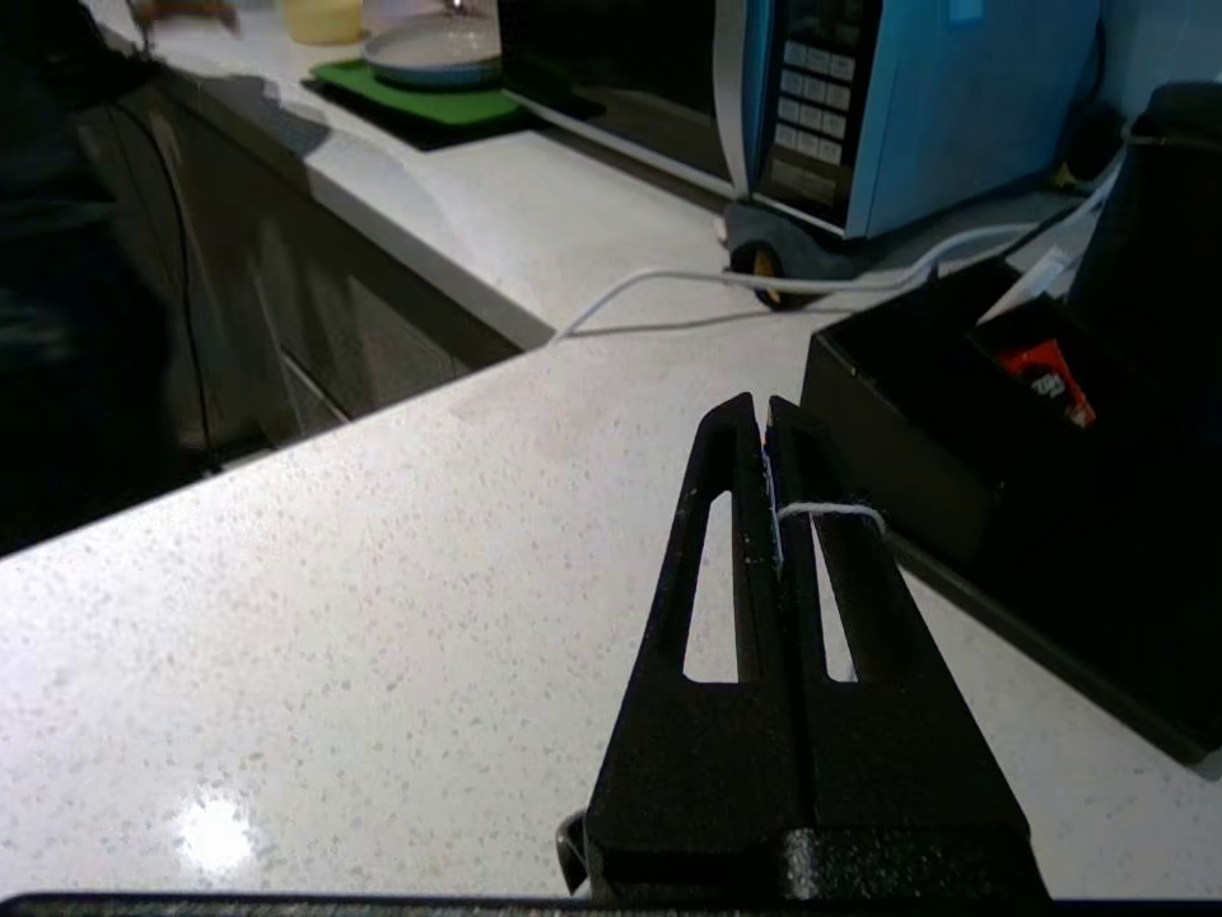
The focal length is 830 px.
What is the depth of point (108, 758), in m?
0.316
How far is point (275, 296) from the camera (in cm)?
118.8
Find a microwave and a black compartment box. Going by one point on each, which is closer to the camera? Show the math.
Microwave: pixel (849, 110), depth ≈ 58.6 cm
Black compartment box: pixel (1143, 552), depth ≈ 42.5 cm
Comparison: 42.5 < 58.6
Closer to the camera: black compartment box
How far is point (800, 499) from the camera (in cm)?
10.2
